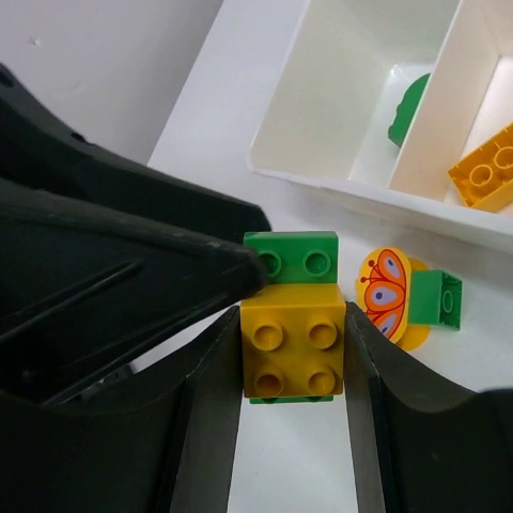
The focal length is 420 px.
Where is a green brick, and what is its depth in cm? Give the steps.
Location: (297, 257)
Opposite edges: (290, 232), (291, 283)
Size in pixels = √((291 − 290)² + (283 − 232)²) = 51 px
Physical size ≈ 1.7 cm
Distance from the camera = focal length × physical size ÷ size in pixels = 420 × 1.7 ÷ 51 = 14.0 cm
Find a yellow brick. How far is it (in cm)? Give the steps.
Location: (292, 323)
Opposite edges: (292, 284), (292, 395)
Size in pixels = 395 − 284 = 111 px
Physical size ≈ 3.4 cm
Distance from the camera = focal length × physical size ÷ size in pixels = 420 × 3.4 ÷ 111 = 12.9 cm
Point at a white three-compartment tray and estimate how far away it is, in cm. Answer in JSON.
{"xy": [496, 56], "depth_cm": 26.7}
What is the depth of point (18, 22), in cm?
50.0
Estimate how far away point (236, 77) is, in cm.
50.0
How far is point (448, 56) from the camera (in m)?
0.232
